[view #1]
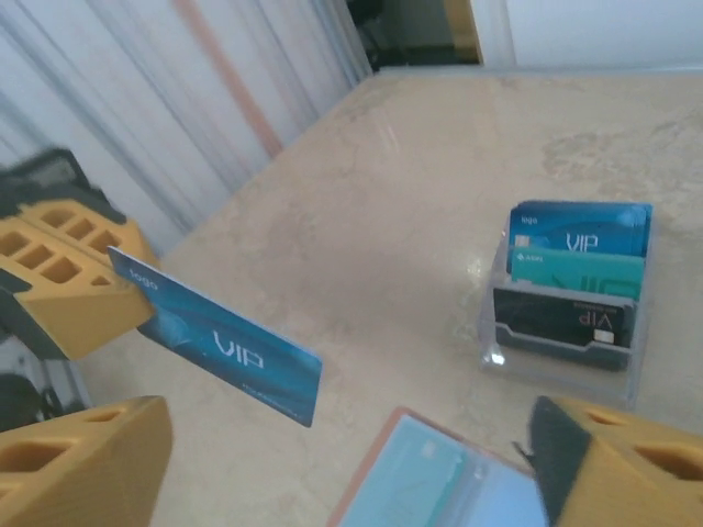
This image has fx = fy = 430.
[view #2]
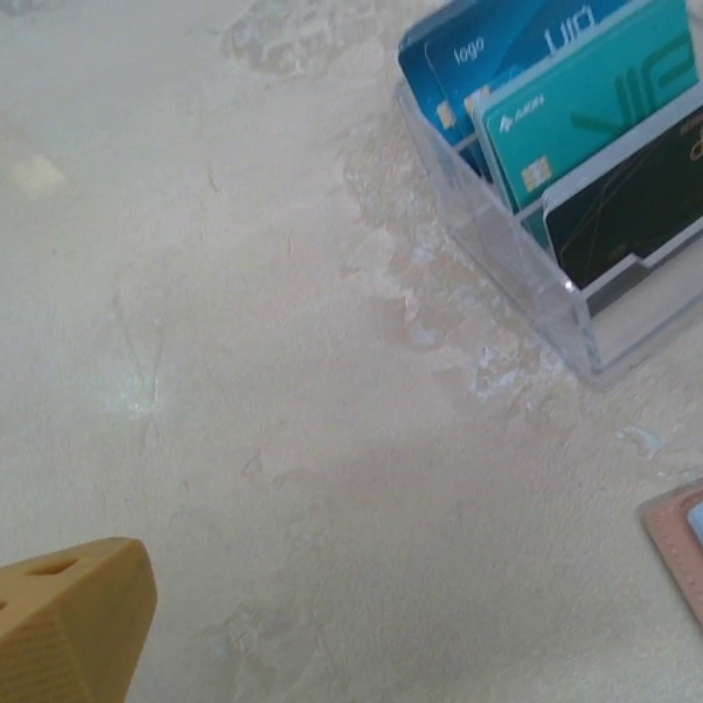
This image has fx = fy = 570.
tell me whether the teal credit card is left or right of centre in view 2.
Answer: right
